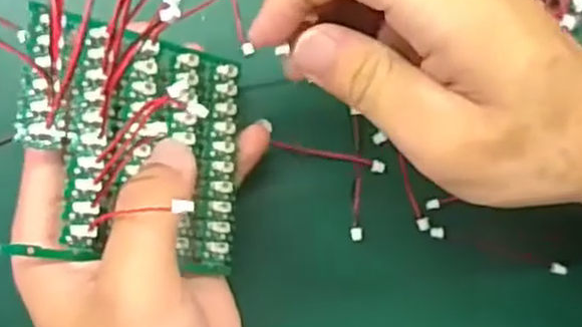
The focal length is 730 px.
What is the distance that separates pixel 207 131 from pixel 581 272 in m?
0.169

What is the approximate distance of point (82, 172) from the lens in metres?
0.231

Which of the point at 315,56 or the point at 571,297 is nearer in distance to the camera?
the point at 315,56

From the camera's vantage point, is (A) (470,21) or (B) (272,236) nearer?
(A) (470,21)

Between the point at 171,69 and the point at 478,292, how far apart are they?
6.36 inches

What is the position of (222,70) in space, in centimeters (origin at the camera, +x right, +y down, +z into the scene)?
(-2.6, -3.6, 27.6)

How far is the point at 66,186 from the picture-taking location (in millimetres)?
229

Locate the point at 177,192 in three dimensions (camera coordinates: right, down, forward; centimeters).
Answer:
(-3.6, 0.9, 23.0)

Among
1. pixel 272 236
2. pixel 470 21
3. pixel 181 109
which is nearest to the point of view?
pixel 470 21

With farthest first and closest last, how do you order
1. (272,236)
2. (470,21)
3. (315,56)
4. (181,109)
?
(272,236) → (181,109) → (315,56) → (470,21)

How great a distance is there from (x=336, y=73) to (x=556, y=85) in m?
0.063

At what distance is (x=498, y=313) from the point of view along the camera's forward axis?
31.9cm

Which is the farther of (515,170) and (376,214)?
(376,214)

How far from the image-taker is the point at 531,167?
221 mm

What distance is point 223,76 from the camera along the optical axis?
0.905 feet

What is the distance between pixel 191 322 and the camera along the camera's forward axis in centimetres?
22.1

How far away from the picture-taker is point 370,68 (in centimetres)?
22.5

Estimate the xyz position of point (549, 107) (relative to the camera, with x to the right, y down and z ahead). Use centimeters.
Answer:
(7.3, -1.6, 21.6)

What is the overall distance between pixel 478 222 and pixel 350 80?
118mm

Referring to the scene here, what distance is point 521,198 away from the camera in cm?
22.7

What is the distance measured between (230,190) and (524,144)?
0.340ft

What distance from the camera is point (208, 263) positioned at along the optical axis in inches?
10.33

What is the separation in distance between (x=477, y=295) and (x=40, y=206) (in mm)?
187
